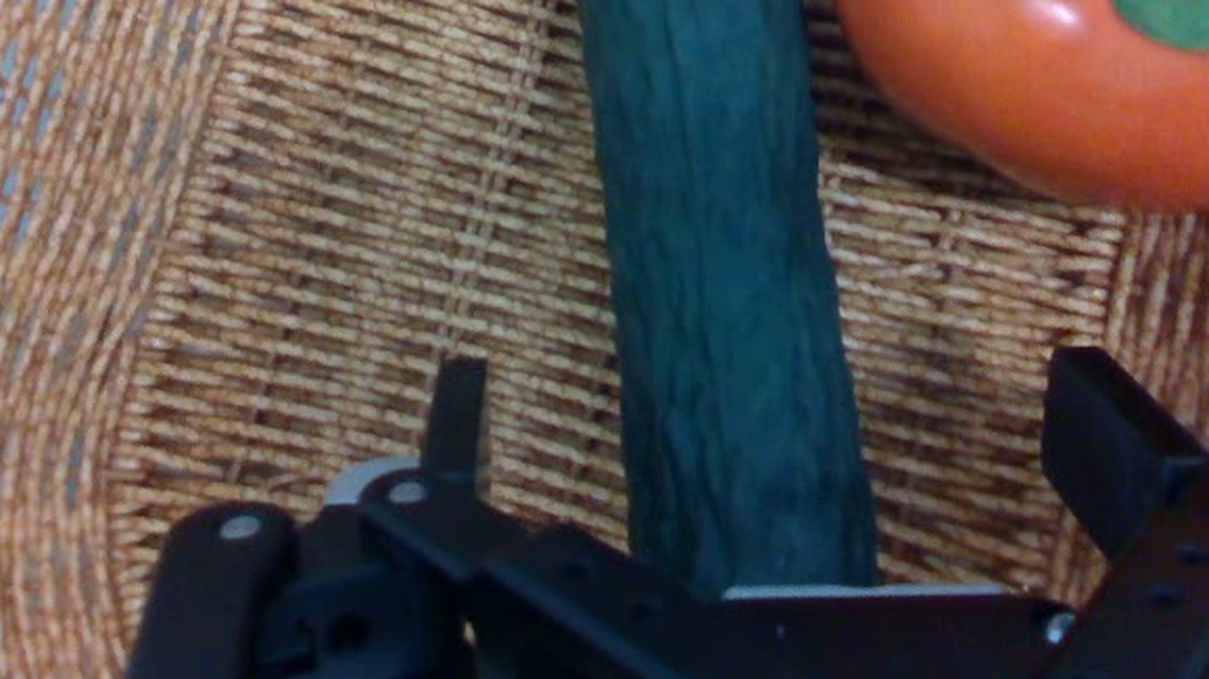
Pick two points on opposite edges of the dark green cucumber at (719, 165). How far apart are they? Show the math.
Actual size ≈ 3.4 cm
Edge pixels: (602, 177), (818, 155)
Apparent size = √((818 − 602)² + (177 − 155)²) = 217 px
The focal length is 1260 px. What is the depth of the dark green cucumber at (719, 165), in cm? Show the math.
Distance = focal length × actual size ÷ apparent size = 1260 × 3.4 ÷ 217 = 19.7 cm
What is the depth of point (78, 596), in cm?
23.6
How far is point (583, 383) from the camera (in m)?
0.233
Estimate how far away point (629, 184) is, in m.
0.197
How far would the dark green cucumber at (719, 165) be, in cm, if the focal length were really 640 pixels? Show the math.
Distance = focal length × actual size ÷ apparent size = 640 × 3.4 ÷ 217 = 10.0 cm
